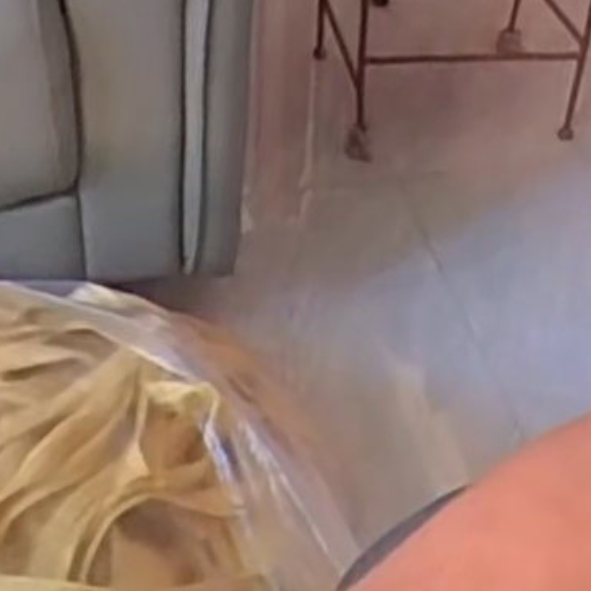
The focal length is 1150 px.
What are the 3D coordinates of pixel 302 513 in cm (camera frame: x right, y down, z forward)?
(0.6, 14.8, 80.5)

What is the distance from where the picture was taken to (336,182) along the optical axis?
1.408 metres

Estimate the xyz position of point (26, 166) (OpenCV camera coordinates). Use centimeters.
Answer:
(-21.0, -10.2, 90.9)

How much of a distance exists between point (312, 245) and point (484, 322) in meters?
0.286

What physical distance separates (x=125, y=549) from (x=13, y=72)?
34.2 cm

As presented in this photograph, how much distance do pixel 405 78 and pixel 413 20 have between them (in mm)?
246

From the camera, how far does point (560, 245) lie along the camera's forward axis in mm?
1303

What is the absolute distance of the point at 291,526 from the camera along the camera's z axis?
0.802 m

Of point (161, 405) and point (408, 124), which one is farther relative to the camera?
point (408, 124)

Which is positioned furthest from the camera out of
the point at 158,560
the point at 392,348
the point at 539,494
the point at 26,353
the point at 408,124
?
the point at 408,124

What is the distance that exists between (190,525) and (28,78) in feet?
1.107

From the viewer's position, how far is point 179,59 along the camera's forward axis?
90.9cm

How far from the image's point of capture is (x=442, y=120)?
4.666 feet

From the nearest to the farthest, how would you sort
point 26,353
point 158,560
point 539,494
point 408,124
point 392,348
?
1. point 539,494
2. point 158,560
3. point 26,353
4. point 392,348
5. point 408,124

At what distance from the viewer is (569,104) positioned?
1434 mm

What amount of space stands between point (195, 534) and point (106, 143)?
0.325 metres

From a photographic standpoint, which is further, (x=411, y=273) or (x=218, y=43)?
(x=411, y=273)

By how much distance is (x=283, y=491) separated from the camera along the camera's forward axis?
800 millimetres

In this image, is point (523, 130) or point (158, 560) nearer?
point (158, 560)

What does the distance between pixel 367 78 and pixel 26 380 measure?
65.8cm

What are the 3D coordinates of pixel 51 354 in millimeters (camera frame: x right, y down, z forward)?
(-180, 43, 872)

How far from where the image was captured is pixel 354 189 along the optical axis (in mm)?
1416

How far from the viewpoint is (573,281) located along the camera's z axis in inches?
49.82
